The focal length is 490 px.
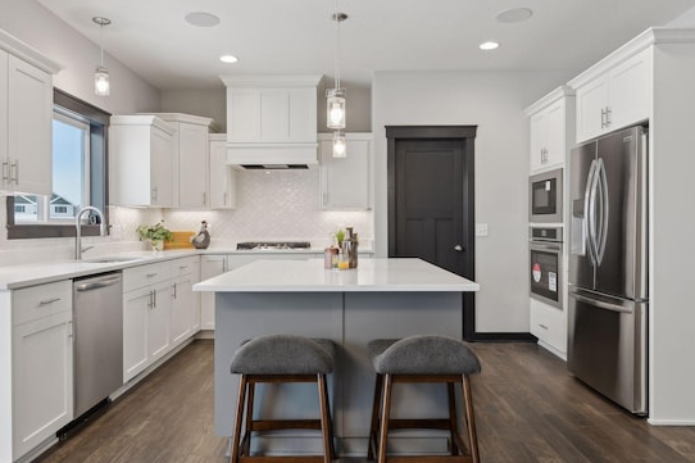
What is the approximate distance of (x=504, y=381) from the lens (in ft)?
11.9

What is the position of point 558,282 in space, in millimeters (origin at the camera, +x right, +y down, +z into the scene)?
(1814, 444, 4255)

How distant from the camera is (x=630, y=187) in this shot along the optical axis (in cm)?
299

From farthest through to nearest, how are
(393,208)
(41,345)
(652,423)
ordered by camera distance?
(393,208) → (652,423) → (41,345)

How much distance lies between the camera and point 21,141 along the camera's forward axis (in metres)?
2.68

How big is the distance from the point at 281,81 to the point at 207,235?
1838 mm

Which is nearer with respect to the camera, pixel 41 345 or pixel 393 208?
pixel 41 345

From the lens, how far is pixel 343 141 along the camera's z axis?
133 inches

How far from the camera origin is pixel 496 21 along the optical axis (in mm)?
3828

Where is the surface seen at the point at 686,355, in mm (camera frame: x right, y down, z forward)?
(1967, 723, 2880)

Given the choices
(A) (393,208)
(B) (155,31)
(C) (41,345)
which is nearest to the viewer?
(C) (41,345)

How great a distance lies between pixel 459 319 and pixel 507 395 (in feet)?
4.16

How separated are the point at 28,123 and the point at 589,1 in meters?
3.72

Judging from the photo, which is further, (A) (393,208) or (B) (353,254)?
(A) (393,208)

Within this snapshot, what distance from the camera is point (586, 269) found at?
11.2 ft

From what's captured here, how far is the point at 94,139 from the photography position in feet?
14.2

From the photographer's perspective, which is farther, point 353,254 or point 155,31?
point 155,31

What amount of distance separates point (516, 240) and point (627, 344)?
2066 millimetres

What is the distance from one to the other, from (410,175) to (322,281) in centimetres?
307

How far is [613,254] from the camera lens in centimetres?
312

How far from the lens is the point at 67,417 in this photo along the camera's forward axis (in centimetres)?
257

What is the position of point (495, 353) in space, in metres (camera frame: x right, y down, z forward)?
(1.35, 1.11, 4.49)

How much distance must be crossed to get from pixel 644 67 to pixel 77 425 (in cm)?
392
